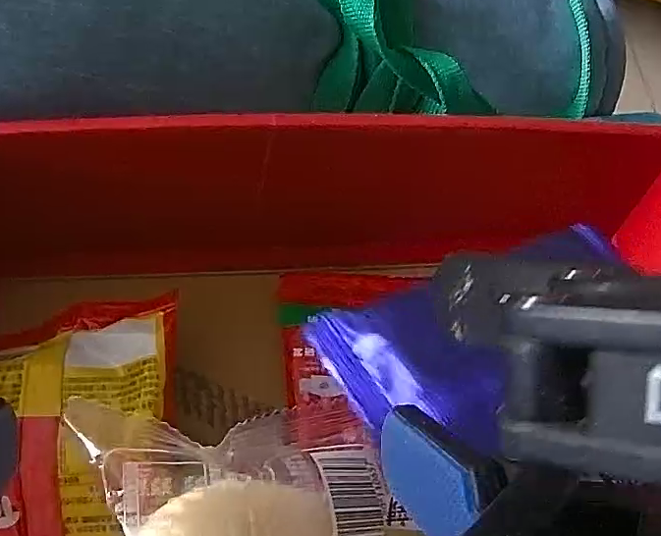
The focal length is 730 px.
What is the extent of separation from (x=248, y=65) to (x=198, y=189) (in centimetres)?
6.1

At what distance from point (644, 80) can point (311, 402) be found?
0.826 m

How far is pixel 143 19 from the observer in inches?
9.44

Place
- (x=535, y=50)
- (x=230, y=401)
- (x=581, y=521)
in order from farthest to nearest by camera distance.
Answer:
(x=535, y=50), (x=230, y=401), (x=581, y=521)

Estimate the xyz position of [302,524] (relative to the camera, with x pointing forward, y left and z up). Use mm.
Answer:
(157, 5, -57)

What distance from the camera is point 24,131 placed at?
20.1 centimetres

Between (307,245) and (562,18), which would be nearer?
(307,245)

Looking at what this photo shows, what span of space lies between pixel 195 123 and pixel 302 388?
9.0 centimetres

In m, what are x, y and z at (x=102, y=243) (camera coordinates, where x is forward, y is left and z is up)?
(0.245, 0.078, 0.008)

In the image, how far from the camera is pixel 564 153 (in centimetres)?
25.3

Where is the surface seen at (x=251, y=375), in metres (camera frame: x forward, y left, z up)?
(0.244, 0.026, -0.036)

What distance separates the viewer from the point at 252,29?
0.266 meters

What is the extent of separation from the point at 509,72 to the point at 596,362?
25.7 cm

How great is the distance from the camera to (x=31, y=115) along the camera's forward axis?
222 millimetres

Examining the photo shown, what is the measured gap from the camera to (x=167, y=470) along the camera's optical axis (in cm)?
15.8

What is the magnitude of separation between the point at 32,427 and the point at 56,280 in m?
0.072

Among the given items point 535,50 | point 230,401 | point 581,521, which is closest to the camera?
point 581,521

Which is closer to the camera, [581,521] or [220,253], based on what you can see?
[581,521]

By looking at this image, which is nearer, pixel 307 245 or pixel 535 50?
pixel 307 245

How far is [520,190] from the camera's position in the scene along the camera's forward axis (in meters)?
0.264

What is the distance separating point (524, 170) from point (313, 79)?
9.4cm

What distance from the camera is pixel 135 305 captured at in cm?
22.0

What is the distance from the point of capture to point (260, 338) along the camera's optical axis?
0.826 ft
